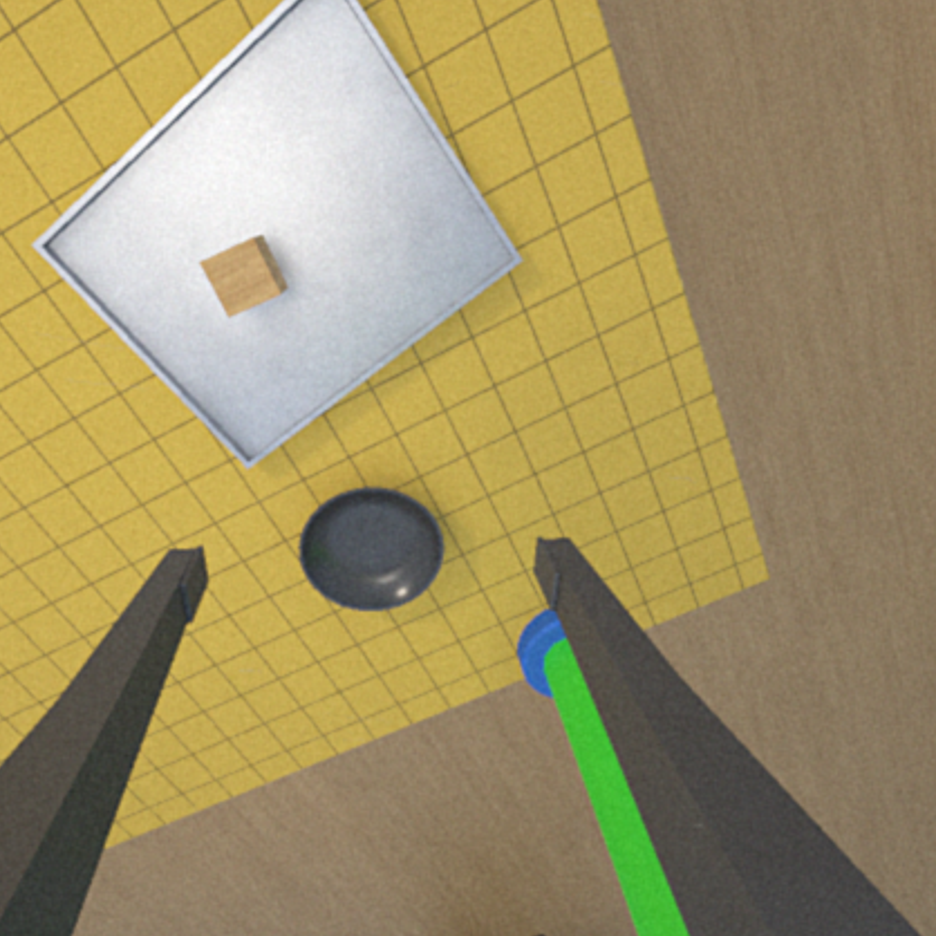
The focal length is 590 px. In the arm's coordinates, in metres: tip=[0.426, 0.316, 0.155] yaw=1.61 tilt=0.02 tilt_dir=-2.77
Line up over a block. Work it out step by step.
Block: pixel (245, 276)
Spot straight below the gripper: (370, 348)
Gap right in the picture ≈ -0.071 m
Gap up in the picture ≈ 0.051 m
Picture right, in the arm's axes = (cos(yaw), sin(yaw)) = (cos(1.61), sin(1.61)) = (-0.039, 0.999)
Picture up, in the arm's axes = (-sin(yaw), cos(yaw)) = (-0.999, -0.039)
Move = gap right × picture right + gap up × picture up = -0.071 × (-0.039, 0.999) + 0.051 × (-0.999, -0.039) = (-0.048, -0.073) m
New position = tip + move = (0.426, 0.316) + (-0.048, -0.073) = (0.378, 0.243) m
Distance to move = √((-0.048)² + (-0.073)²) = 0.087 m
Already lined up (within 0.02 m)? 0.087 ≥ 0.02, so no
